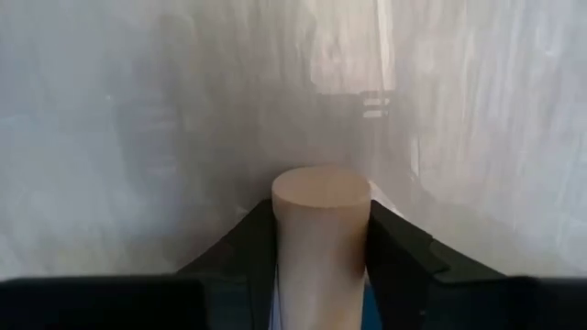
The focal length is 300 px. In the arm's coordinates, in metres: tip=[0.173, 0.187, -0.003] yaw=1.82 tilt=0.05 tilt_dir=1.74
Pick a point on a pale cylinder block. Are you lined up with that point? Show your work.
Pale cylinder block: at (321, 238)
Spot straight below the gripper: (322, 215)
Offset right in the image ≈ -0.004 m
Offset up in the image ≈ 0.008 m, ignoring height (the point only appears below the landing spot because of the viewpoint)
Image right, in the arm's axes = (cos(yaw), sin(yaw)) = (cos(1.82), sin(1.82)) = (-0.247, 0.969)
Image up, in the arm's axes = (-sin(yaw), cos(yaw)) = (-0.969, -0.247)
Move = offset right × image right + offset up × image up = -0.004 × (-0.247, 0.969) + 0.008 × (-0.969, -0.247) = (-0.007, -0.006) m
Goal = tip + move = (0.173, 0.187) + (-0.007, -0.006) = (0.166, 0.181) m
Length of the move = √((-0.007)² + (-0.006)²) = 0.009 m
Lined up (within 0.02 m)? 0.009 < 0.02, so yes
